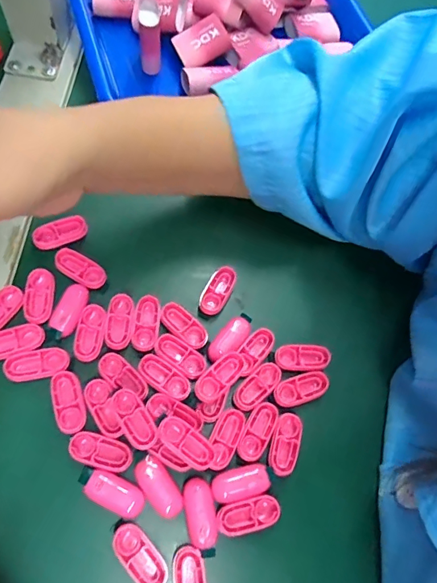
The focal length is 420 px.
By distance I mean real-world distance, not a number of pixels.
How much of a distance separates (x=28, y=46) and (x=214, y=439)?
0.328 m

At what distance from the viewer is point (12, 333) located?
0.246 metres

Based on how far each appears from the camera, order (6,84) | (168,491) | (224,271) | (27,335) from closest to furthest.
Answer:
(168,491) < (27,335) < (224,271) < (6,84)

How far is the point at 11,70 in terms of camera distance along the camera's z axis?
0.330m

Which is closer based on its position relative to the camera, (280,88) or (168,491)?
(168,491)

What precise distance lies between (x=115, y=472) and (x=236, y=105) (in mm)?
212

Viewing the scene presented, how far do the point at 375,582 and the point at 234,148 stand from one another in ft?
0.824

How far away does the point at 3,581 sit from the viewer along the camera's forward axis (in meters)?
0.211

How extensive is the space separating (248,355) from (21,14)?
302 millimetres

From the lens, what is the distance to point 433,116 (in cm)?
20.6

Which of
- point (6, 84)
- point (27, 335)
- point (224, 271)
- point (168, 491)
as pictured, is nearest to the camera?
point (168, 491)

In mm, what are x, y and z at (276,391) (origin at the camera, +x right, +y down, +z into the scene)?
(35, 61, 256)

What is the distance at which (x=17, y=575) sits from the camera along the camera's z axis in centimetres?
21.5

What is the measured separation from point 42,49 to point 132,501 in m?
0.339

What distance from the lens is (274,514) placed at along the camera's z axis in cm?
22.9

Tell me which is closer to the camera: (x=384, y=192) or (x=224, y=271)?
(x=384, y=192)

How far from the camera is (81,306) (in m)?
0.257

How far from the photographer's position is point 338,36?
1.239 ft

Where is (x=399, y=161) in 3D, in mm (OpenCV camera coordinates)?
(98, -70, 230)

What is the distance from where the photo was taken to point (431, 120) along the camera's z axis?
0.682ft

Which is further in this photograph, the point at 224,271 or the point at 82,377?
the point at 224,271

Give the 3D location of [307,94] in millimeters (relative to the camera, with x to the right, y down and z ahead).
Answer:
(51, -114, 245)

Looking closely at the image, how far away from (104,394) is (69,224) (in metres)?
0.115
